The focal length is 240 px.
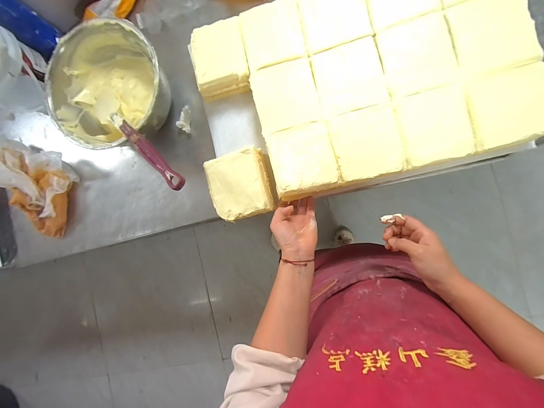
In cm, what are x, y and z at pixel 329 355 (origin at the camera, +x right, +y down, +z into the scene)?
(6.3, 16.6, 26.5)

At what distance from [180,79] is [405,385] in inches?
26.52

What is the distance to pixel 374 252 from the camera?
2.045 ft

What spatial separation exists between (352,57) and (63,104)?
61.1cm

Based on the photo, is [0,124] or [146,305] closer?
[0,124]

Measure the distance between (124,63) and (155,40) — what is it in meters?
0.092

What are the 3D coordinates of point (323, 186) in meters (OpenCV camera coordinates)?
(0.090, -0.031, 0.422)

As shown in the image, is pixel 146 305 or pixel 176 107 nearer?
pixel 176 107

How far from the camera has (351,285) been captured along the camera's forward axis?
428mm

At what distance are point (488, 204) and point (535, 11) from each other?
0.902 m

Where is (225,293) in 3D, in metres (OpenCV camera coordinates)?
(-0.255, 0.494, 1.336)

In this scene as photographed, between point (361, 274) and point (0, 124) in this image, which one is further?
point (0, 124)

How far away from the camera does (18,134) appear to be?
636mm

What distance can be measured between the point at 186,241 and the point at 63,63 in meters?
0.983

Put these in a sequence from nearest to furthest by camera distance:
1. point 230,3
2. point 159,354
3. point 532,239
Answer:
point 230,3 → point 532,239 → point 159,354

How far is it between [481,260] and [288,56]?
4.152 feet

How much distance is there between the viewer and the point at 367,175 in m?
0.422

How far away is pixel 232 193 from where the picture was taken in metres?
0.459

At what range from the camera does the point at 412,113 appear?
40.8 cm

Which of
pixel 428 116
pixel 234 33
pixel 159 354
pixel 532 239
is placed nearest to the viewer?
pixel 428 116

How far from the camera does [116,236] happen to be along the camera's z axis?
619 mm

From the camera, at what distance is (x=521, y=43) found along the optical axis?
0.374 m

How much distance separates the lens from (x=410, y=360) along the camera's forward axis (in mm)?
242
